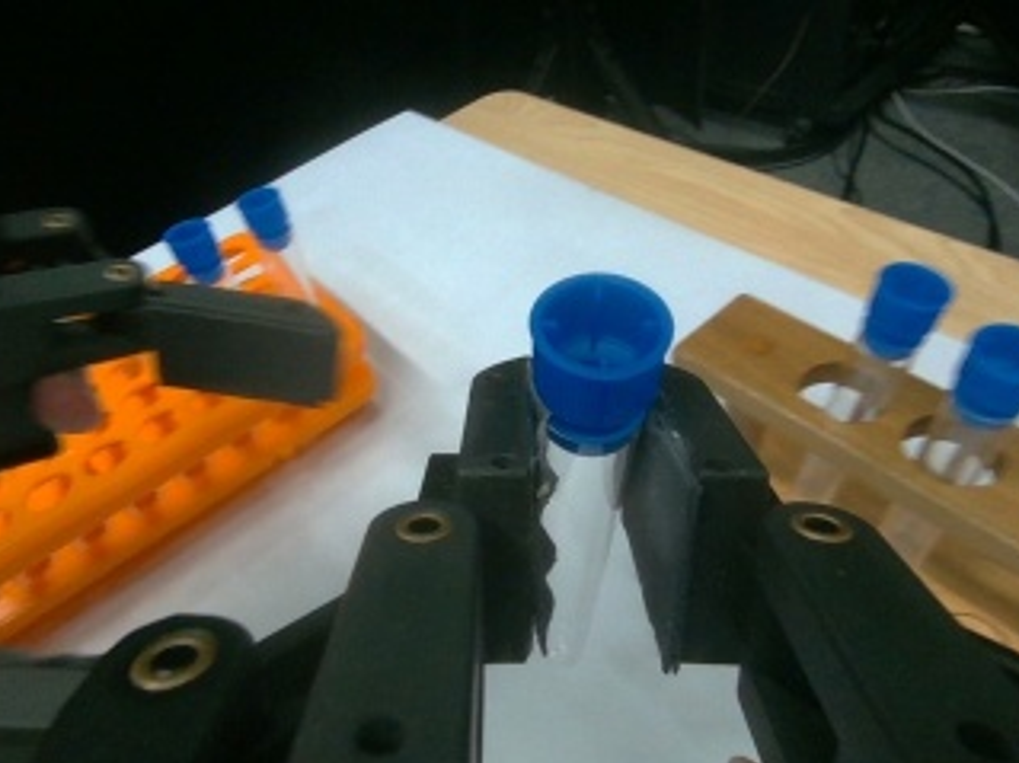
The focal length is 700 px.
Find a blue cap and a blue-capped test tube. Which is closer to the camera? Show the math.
Blue cap: at (602, 324), depth ≈ 7.3 cm
Blue-capped test tube: at (911, 295), depth ≈ 15.5 cm
Compare the depths: 7.3 < 15.5
Closer to the camera: blue cap
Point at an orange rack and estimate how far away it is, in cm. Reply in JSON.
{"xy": [78, 509], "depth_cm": 25.1}
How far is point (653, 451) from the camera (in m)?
0.081
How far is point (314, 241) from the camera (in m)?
0.440
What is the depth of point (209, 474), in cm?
28.9
